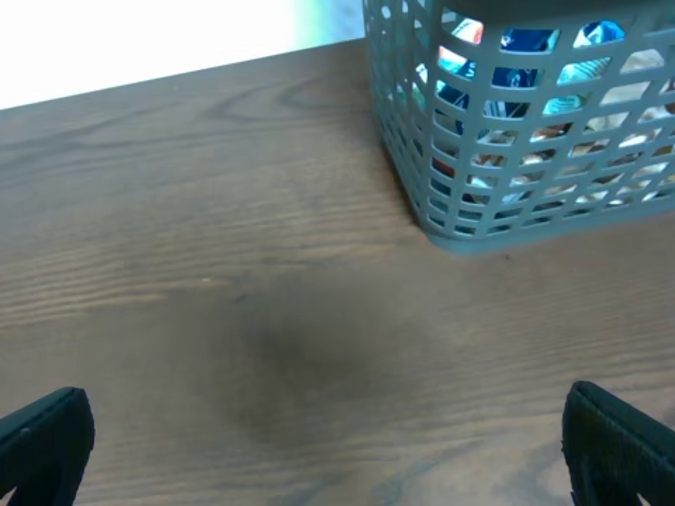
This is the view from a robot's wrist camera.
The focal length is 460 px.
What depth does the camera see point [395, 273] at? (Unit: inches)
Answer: 16.8 in
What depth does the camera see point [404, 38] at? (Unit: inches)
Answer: 12.2 in
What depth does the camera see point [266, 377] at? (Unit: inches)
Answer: 14.7 in
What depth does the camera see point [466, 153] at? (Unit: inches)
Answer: 12.1 in
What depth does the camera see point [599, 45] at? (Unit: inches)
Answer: 9.3 in
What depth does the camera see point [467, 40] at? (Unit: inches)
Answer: 9.7 in
